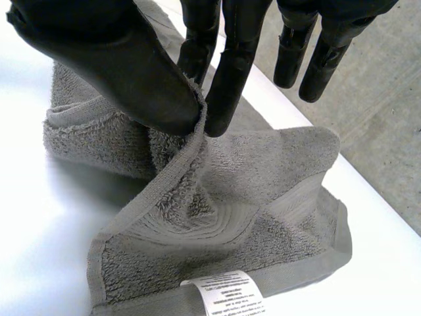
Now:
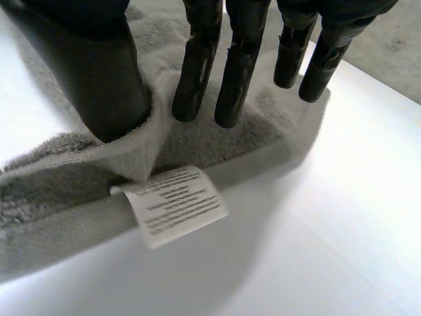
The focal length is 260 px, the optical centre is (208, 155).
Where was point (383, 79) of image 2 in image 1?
[410, 222]
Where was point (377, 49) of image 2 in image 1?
[410, 192]
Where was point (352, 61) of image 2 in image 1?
[383, 194]
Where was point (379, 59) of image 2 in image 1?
[410, 202]
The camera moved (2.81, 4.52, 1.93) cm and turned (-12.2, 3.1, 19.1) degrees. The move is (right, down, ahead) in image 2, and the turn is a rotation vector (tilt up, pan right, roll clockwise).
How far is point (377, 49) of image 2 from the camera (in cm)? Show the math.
Match in image 1: (410, 192)
Lens distortion: small
With the camera's turn undone = (410, 192) rotated by (12.2, -3.1, -19.1) degrees = (384, 73)
Parallax in y = 73 - 49 = 24 px
Pixels from centre = 73 - 155 = -82 px
Depth = (focal length · move down - pixels from centre · move ahead) / parallax = (260 · 4.52 - (-82) · 1.93) / 24 = (1175.2 - (-158.26)) / 24 = 1333.46 / 24 = 55.6 cm
